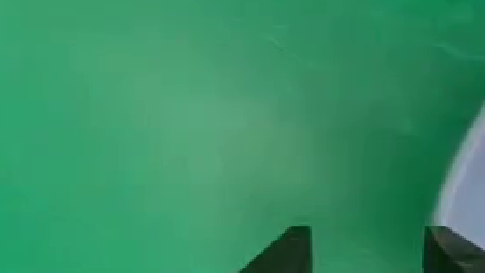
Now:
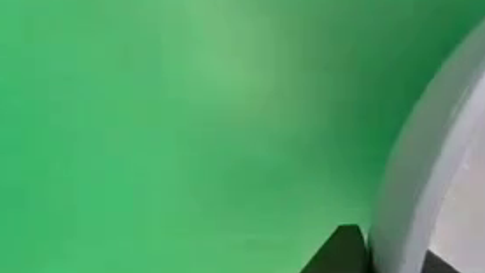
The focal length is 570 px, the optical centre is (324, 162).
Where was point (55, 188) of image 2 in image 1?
out of view
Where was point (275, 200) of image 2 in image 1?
out of view
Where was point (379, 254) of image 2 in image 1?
on the gripper
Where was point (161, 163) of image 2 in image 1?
[28, 269]
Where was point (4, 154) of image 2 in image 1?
out of view
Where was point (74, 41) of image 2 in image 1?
out of view
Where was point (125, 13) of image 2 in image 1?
out of view
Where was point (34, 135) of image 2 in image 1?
out of view
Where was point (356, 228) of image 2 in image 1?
on the gripper
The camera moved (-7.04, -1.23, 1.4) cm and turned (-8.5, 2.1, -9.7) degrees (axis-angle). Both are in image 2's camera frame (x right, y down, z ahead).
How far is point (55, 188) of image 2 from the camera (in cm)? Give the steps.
In image 1: out of view, so can't triangulate
Depth by eye ≈ 21.8 cm
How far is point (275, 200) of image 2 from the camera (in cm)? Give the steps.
In image 1: out of view, so can't triangulate
Depth by eye ≈ 20.8 cm
